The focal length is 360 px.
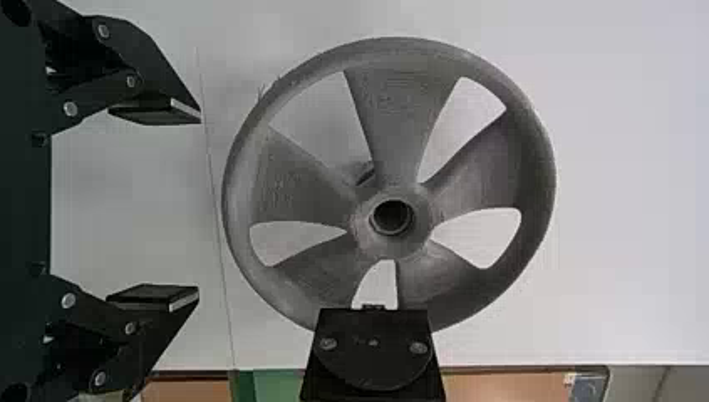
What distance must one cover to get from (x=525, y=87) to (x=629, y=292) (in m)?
0.327

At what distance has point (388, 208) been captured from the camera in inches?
13.15

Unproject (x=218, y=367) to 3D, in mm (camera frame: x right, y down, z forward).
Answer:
(-195, 239, 513)

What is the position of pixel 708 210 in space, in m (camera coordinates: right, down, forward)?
(0.445, 0.012, 0.454)

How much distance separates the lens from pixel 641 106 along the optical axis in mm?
409

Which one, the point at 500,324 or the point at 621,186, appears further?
the point at 500,324

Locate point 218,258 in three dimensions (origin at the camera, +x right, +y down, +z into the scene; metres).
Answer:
(-0.172, 0.073, 0.456)

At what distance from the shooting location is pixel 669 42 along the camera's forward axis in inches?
15.27

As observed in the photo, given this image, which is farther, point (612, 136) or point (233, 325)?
point (233, 325)

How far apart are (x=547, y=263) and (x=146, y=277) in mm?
522

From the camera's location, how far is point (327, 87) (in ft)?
1.287

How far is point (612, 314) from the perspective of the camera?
0.503 m

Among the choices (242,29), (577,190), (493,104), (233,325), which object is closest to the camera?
(242,29)

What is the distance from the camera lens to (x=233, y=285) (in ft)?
1.541

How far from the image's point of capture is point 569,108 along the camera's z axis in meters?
0.407

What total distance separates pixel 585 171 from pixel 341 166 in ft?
0.962

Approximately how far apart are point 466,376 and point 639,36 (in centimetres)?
83.8

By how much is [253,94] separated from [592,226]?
0.442 meters

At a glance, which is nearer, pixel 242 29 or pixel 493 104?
pixel 242 29

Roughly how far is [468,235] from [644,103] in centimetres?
24.5

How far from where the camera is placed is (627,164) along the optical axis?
431 millimetres

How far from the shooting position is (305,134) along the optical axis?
40.8cm

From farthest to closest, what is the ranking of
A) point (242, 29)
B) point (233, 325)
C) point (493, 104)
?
1. point (233, 325)
2. point (493, 104)
3. point (242, 29)
